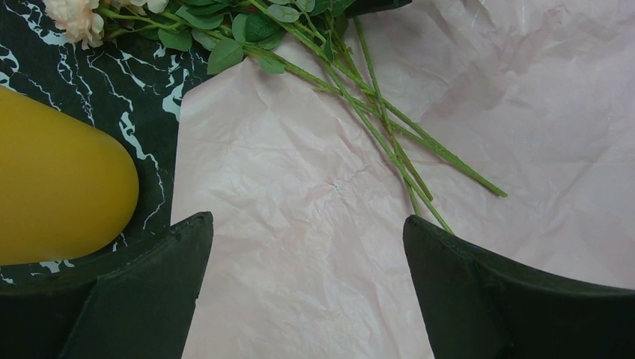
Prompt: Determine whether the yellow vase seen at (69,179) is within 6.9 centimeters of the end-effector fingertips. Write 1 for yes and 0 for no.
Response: 0

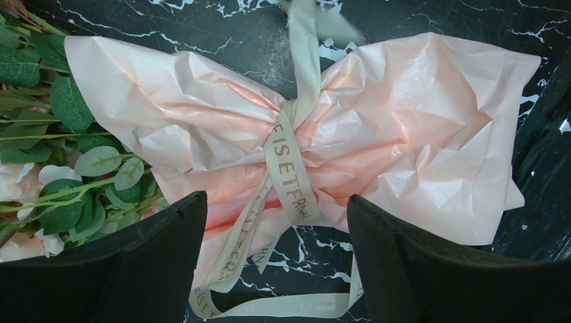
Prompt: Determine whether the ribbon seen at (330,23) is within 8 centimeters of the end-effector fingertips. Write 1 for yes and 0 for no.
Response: 0

